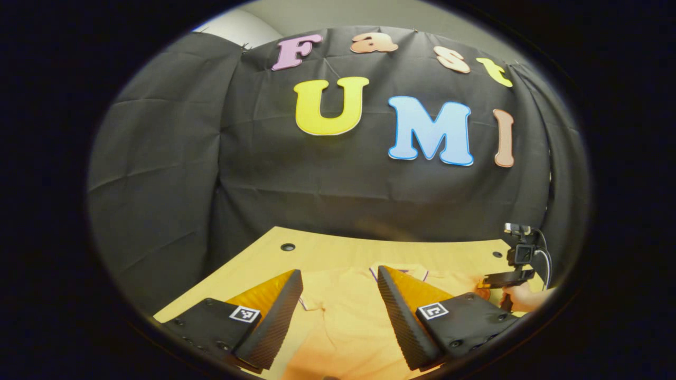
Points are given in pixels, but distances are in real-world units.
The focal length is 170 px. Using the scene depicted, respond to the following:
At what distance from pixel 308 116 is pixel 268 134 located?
0.759 feet

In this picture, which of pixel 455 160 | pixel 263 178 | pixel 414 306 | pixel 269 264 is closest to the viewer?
pixel 414 306

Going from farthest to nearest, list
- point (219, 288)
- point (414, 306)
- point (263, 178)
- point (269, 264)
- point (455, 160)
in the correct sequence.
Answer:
point (263, 178) > point (455, 160) > point (269, 264) > point (219, 288) > point (414, 306)

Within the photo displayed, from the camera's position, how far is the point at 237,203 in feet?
2.725

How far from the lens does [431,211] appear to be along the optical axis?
25.11 inches

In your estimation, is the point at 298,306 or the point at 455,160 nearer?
the point at 298,306

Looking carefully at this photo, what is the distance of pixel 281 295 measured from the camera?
0.298 feet

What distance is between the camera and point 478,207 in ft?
1.867

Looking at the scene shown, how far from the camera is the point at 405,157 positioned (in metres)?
0.646

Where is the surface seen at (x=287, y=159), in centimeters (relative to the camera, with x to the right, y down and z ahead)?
(-24.1, -19.0, 75.8)

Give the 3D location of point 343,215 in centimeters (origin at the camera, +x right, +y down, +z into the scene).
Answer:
(2.5, 10.5, 73.4)

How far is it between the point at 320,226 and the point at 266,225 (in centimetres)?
29.5

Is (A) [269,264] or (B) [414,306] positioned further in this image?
(A) [269,264]

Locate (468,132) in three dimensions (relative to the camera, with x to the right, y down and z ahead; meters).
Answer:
(0.574, -0.309, 0.532)

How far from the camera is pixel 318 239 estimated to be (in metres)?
0.666

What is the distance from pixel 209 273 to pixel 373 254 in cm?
97.4

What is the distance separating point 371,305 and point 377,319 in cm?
5.1

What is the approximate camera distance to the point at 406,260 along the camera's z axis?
1.691 ft

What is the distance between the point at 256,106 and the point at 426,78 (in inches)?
36.25

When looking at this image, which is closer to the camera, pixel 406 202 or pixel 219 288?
pixel 219 288

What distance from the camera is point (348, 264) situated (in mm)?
509

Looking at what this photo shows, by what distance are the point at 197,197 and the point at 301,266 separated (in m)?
0.741

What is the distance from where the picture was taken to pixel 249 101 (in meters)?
0.764
